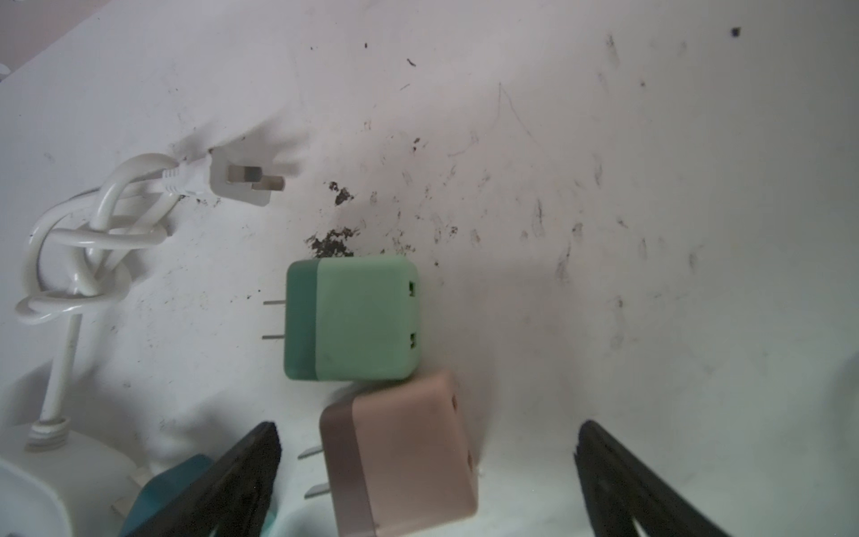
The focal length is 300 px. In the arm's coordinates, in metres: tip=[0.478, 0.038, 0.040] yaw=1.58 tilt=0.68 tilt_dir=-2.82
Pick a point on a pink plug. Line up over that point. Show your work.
Pink plug: at (408, 464)
Where the gripper would land: (426, 433)
Gap right in the picture ~ -0.006 m
Gap up in the picture ~ -0.010 m
Picture right, in the arm's axes = (cos(yaw), sin(yaw)) = (cos(1.58), sin(1.58)) = (-0.009, 1.000)
Picture up, in the arm's axes = (-sin(yaw), cos(yaw)) = (-1.000, -0.009)
Move = gap right * picture right + gap up * picture up = -0.006 * (-0.009, 1.000) + (-0.010) * (-1.000, -0.009) = (0.010, -0.006) m
Target = tip + move = (0.478, 0.038) + (0.010, -0.006) = (0.488, 0.032) m
Distance to move = sqrt(0.010**2 + (-0.006)**2) = 0.012 m
Lined up before moving (within 0.02 m)? 0.012 < 0.02, so yes
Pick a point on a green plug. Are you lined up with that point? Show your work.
Green plug: at (363, 316)
Where the gripper would land: (426, 433)
Gap right in the picture ~ -0.022 m
Gap up in the picture ~ 0.034 m
Picture right, in the arm's axes = (cos(yaw), sin(yaw)) = (cos(1.58), sin(1.58)) = (-0.009, 1.000)
Picture up, in the arm's axes = (-sin(yaw), cos(yaw)) = (-1.000, -0.009)
Move = gap right * picture right + gap up * picture up = -0.022 * (-0.009, 1.000) + 0.034 * (-1.000, -0.009) = (-0.034, -0.022) m
Target = tip + move = (0.478, 0.038) + (-0.034, -0.022) = (0.444, 0.016) m
Distance to move = sqrt((-0.034)**2 + (-0.022)**2) = 0.040 m
Lined up (within 0.02 m)? 0.040 >= 0.02, so no
